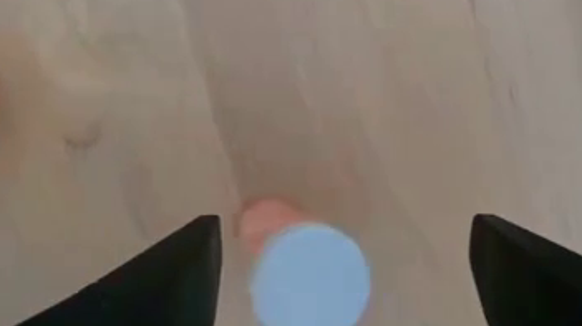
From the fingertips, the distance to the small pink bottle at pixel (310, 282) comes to 1.4 centimeters.
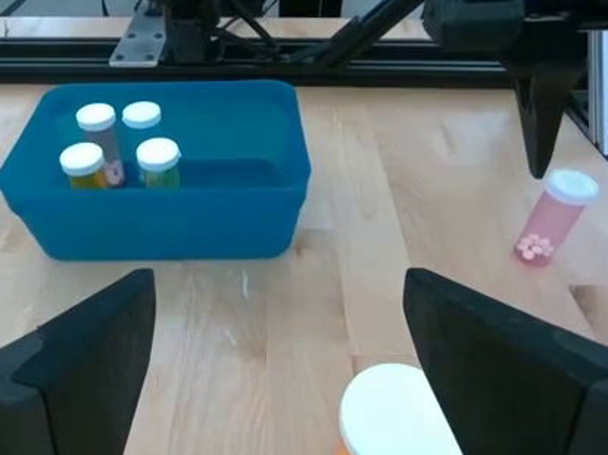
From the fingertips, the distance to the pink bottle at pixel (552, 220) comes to 25.2 centimeters.
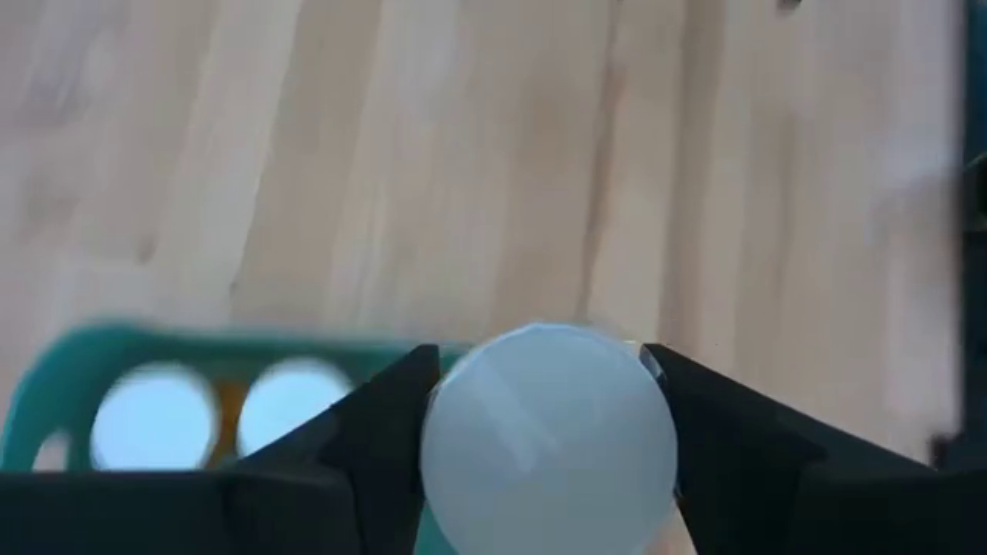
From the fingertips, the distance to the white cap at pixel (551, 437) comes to 2.5 centimeters.
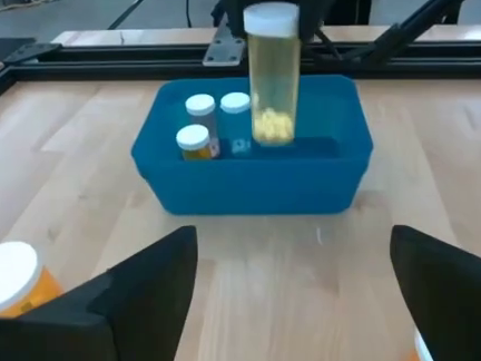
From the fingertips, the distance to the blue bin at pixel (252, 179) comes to 17.0 centimeters.
